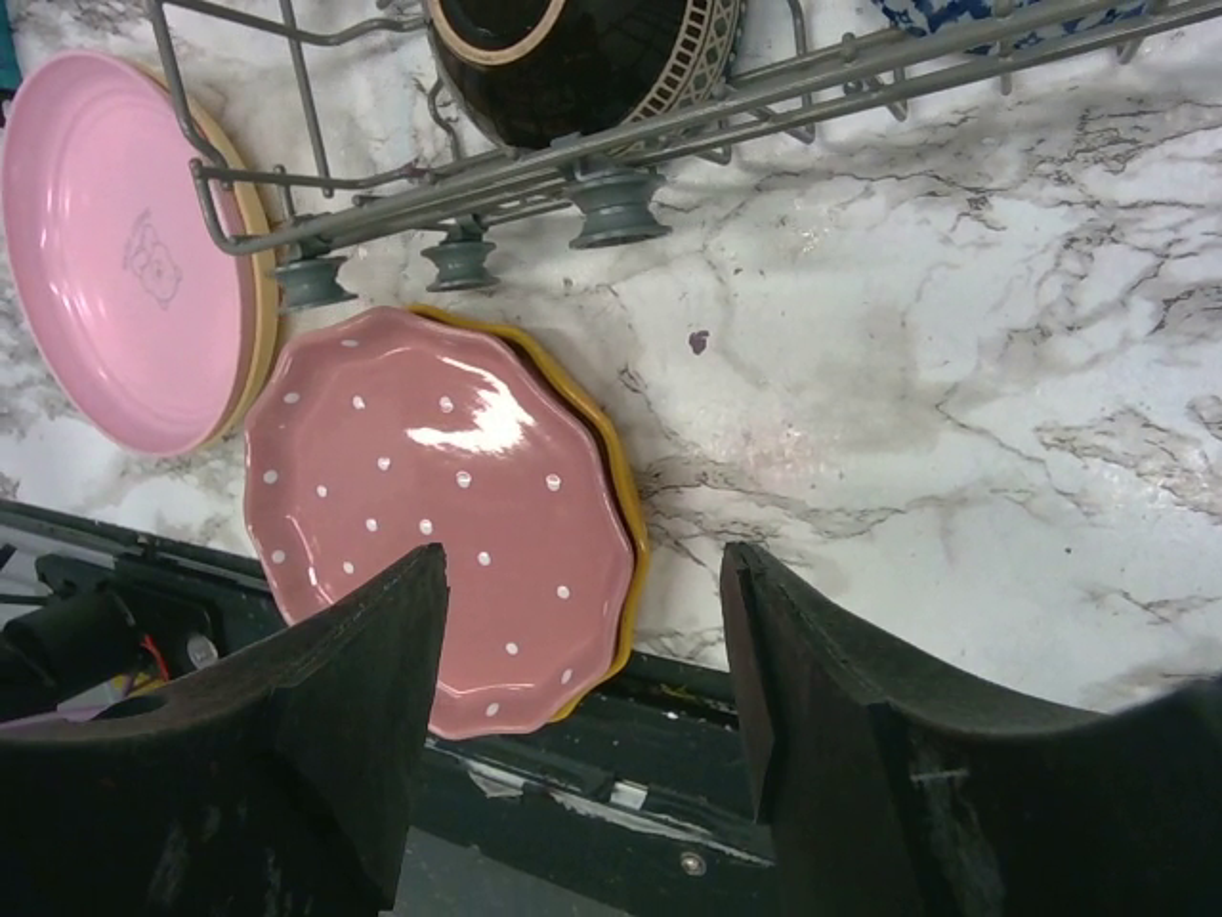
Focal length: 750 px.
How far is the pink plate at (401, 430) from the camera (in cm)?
33.0
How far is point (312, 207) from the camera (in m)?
0.358
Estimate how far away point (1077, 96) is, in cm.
21.7
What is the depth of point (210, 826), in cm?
6.4
